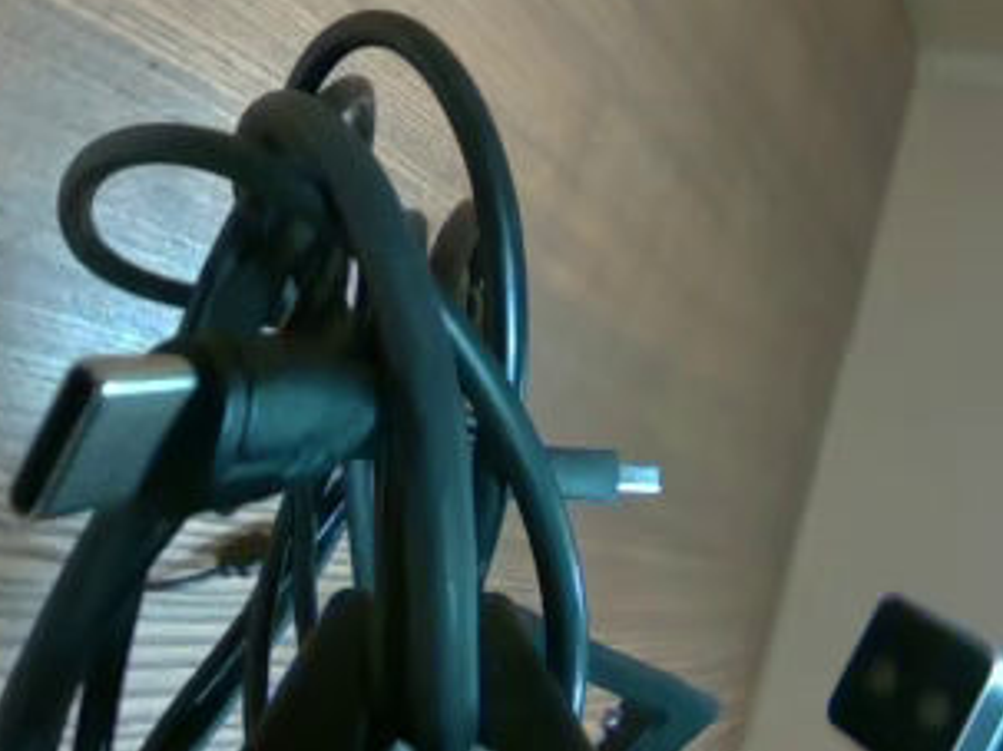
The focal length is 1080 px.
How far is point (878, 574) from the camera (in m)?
0.930
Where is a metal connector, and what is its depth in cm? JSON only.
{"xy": [120, 398], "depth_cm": 8.5}
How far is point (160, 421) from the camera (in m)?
0.088
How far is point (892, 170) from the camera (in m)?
1.002
